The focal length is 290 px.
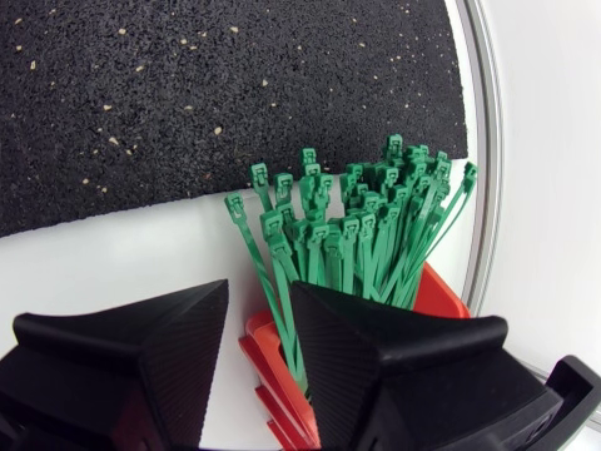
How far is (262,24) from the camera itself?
0.160m

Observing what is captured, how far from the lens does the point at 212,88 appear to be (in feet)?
0.508

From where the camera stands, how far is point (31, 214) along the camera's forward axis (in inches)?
4.36

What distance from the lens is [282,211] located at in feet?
0.438

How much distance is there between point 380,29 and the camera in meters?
0.215

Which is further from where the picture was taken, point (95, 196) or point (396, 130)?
point (396, 130)

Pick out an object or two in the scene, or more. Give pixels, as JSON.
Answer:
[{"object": "green cable ties", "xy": [362, 214]}]

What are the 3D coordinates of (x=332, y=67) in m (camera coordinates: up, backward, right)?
(0.122, -0.197, 0.028)

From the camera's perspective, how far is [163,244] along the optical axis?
17.1 centimetres

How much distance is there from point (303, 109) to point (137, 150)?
0.117 m

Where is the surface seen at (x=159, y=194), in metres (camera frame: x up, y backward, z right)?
(0.018, -0.154, -0.083)

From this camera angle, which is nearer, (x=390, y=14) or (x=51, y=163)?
(x=51, y=163)

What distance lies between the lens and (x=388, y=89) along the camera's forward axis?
0.233 m

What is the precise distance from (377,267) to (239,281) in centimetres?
10.3

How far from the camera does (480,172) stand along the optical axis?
0.398 metres

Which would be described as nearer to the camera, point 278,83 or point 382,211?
point 382,211

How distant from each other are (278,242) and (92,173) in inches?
4.49

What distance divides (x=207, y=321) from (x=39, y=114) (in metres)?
0.151
